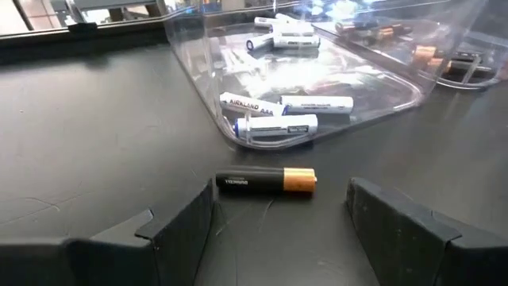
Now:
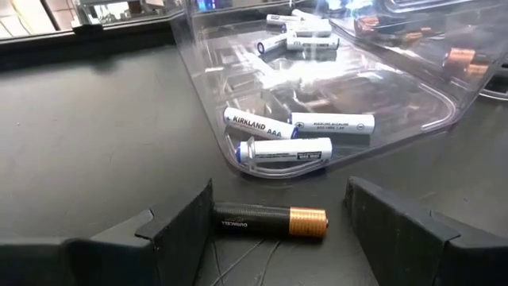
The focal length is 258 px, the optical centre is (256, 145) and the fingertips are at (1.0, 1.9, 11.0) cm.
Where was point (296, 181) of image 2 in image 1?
[287, 152]
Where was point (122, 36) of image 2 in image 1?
[114, 36]
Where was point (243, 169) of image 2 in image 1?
[241, 142]
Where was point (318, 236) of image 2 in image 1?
[308, 190]
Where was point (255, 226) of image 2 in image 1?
[254, 185]
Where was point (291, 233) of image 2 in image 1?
[285, 189]
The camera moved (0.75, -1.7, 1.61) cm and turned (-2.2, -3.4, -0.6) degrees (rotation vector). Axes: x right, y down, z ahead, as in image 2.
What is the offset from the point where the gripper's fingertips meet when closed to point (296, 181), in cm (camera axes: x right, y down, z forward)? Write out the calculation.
Match in image 1: (287, 152)
Lens distortion: small
Without the rotation = (287, 152) rotated by (2.2, 3.4, 0.6) degrees = (303, 143)
Shift in y = 143 - 181 = -38 px
Pixels from centre = 143 - 145 = -2 px
Depth = (focal length * move down - pixels from centre * move ahead) / shift = (258 * (-1.7) - (-2) * 1.61) / (-38) = (-438.6 - (-3.22)) / (-38) = -435.38 / (-38) = 11.5 cm
Right of the camera = (x - centre x) * depth / focal length = (296 - 256) * 11.5 / 258 = 1.8 cm
Down from the camera = (y - centre y) * depth / focal length = (181 - 145) * 11.5 / 258 = 1.6 cm
From the fingertips = (right, down, depth) - fingertips = (1.8, 1.6, 11.5) - (1.0, 1.9, 11.0) = (0.8, -0.3, 0.5) cm
Would the fingertips close on that exact spot? maybe
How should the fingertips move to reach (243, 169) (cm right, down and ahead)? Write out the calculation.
Match in image 1: (241, 142)
Lens distortion: small
Without the rotation = (241, 142) rotated by (2.2, 3.4, 0.6) degrees = (256, 132)
Shift in y = 132 - 169 = -37 px
Pixels from centre = 132 - 145 = -13 px
Depth = (focal length * move down - pixels from centre * move ahead) / shift = (258 * (-1.7) - (-13) * 1.61) / (-37) = (-438.6 - (-20.93)) / (-37) = -417.67 / (-37) = 11.3 cm
Right of the camera = (x - centre x) * depth / focal length = (243 - 256) * 11.3 / 258 = -0.6 cm
Down from the camera = (y - centre y) * depth / focal length = (169 - 145) * 11.3 / 258 = 1.1 cm
From the fingertips = (right, down, depth) - fingertips = (-0.6, 1.1, 11.3) - (1.0, 1.9, 11.0) = (-1.6, -0.8, 0.3) cm
Would the fingertips close on that exact spot? maybe
